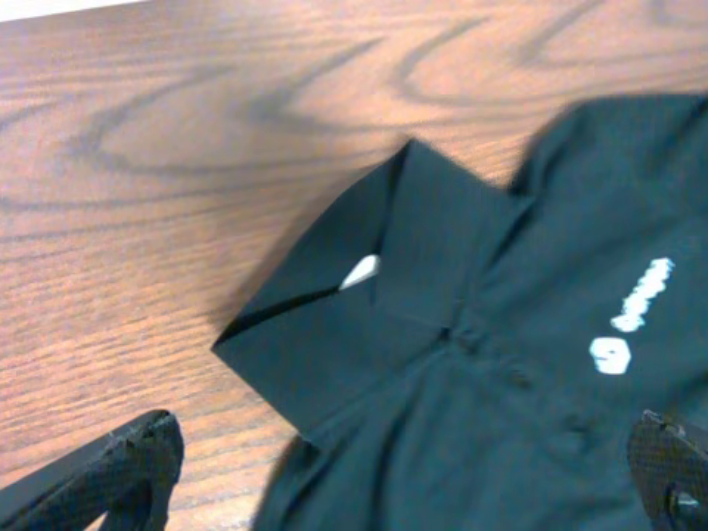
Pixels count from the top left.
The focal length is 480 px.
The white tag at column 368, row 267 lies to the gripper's left.
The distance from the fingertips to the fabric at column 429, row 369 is twenty centimetres.
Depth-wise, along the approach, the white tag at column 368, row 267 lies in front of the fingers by twenty centimetres.
